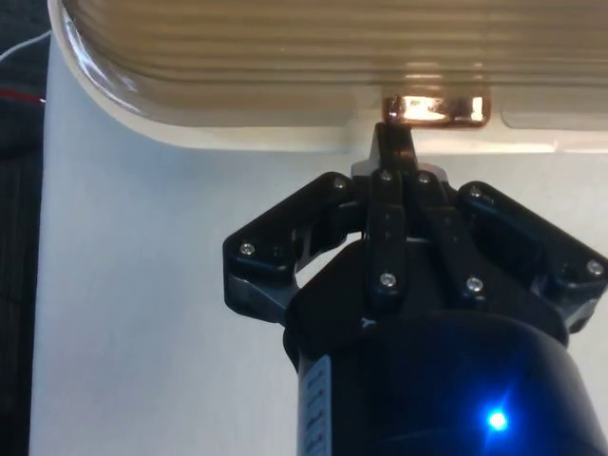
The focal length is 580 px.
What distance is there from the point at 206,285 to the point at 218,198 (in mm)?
76

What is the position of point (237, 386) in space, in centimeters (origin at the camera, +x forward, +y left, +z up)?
(51.1, 6.1, -13.1)

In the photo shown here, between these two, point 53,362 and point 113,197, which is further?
point 53,362

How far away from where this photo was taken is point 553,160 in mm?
449

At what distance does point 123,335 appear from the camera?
49.8 centimetres

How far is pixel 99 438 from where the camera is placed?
0.529 meters

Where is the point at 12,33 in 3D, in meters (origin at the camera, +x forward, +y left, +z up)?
(1.200, 0.604, 0.422)

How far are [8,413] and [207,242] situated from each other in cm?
108.7

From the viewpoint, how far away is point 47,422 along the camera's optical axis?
0.525m

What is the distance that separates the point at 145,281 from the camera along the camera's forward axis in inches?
19.03

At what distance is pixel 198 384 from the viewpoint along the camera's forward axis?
20.12 inches

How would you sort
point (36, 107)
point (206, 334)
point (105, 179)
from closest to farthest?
point (105, 179) < point (206, 334) < point (36, 107)

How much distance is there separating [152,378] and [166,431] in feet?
0.180

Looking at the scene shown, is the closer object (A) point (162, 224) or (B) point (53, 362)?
(A) point (162, 224)

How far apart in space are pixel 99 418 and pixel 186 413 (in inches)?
3.11

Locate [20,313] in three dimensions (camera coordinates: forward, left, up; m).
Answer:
(1.235, 0.604, -0.161)

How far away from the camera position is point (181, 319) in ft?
1.618

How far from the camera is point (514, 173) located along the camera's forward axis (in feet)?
1.482

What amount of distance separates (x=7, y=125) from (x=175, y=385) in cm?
97.2

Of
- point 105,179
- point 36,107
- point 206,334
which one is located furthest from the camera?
point 36,107

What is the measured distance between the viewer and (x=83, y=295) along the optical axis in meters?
0.488

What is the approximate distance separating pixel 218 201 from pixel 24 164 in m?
0.853
